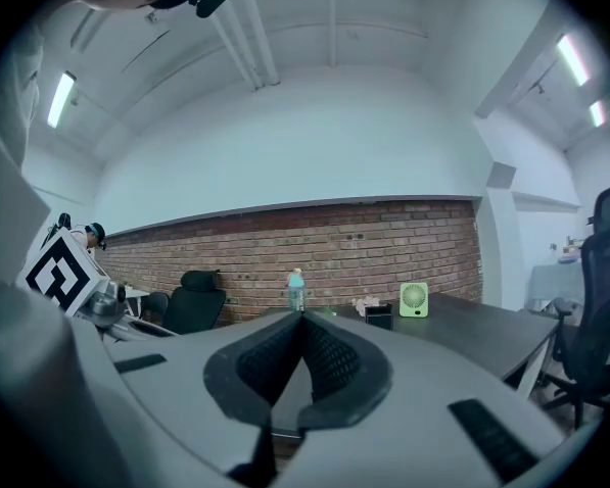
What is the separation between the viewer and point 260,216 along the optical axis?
1105 millimetres

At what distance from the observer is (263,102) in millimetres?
1081

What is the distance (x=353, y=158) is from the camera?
3.019 feet

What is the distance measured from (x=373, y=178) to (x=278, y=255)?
817mm

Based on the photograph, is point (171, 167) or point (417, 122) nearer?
point (417, 122)

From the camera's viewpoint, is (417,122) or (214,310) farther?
(417,122)

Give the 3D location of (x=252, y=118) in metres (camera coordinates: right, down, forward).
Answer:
(-0.452, -1.077, 1.067)

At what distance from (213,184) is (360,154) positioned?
1097 millimetres

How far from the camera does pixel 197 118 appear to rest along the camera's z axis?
1.187 m

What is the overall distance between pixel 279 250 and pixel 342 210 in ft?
1.701

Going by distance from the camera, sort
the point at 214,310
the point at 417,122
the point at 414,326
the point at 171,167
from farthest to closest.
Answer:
the point at 171,167 > the point at 417,122 > the point at 214,310 > the point at 414,326

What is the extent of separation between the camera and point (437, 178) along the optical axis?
83.4cm

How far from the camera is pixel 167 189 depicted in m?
1.116

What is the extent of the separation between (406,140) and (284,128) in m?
0.930

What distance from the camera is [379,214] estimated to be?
39.26 inches

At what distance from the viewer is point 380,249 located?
38.30 inches

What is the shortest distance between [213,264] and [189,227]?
0.442 meters

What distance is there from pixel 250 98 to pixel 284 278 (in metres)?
1.703

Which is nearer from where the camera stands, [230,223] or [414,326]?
[414,326]

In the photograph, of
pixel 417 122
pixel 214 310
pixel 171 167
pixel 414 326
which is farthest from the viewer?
pixel 171 167

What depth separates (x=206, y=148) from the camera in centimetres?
109.5

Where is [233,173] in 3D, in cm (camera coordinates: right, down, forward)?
(-53.1, -52.4, 102.1)

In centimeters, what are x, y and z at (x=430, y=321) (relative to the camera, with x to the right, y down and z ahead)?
(54.4, 34.0, 52.3)
